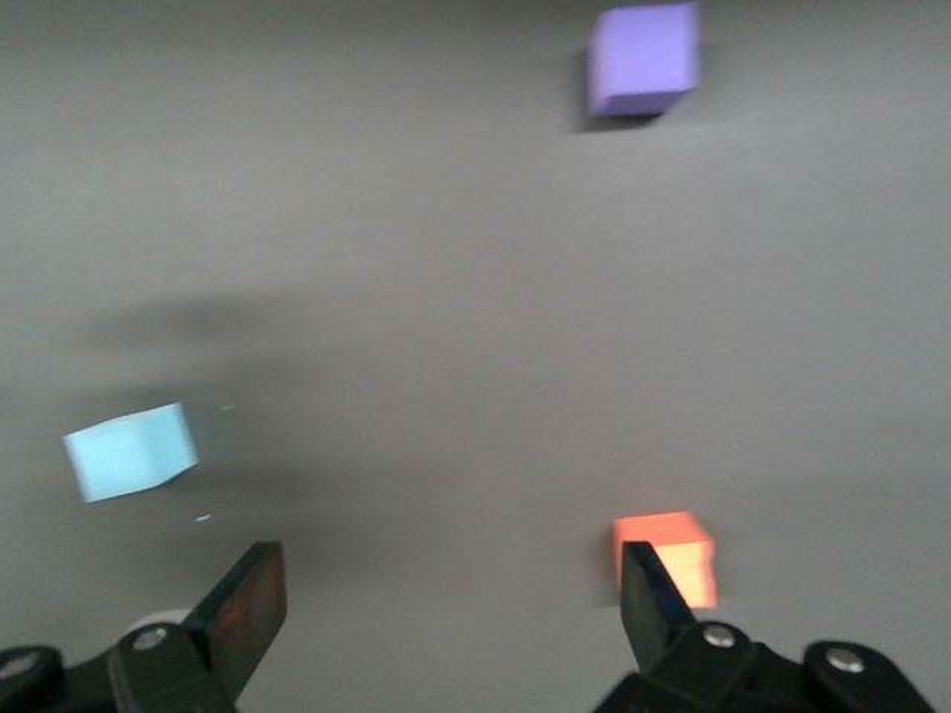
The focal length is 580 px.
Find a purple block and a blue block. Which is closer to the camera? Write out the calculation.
Purple block: at (644, 57), depth ~ 42.6 cm
Blue block: at (132, 449), depth ~ 47.0 cm
Compare the depths: 42.6 < 47.0
Closer to the camera: purple block
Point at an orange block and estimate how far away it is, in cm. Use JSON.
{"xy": [678, 545], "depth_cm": 46.9}
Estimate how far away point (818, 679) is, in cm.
9.3
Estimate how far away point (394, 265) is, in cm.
50.4
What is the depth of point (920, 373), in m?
0.51
